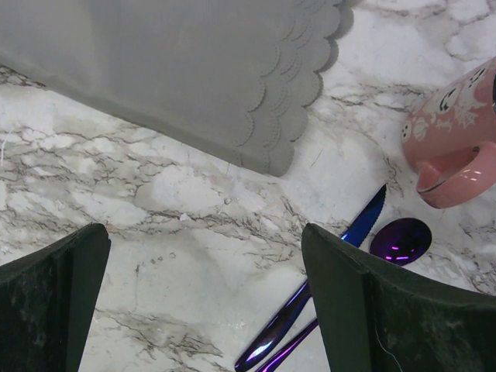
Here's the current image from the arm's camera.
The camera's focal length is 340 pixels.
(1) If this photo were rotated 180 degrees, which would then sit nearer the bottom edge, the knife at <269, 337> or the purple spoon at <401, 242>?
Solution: the purple spoon
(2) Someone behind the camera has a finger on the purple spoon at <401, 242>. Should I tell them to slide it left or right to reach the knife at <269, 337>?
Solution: left
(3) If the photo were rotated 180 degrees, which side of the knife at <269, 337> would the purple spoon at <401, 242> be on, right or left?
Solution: left
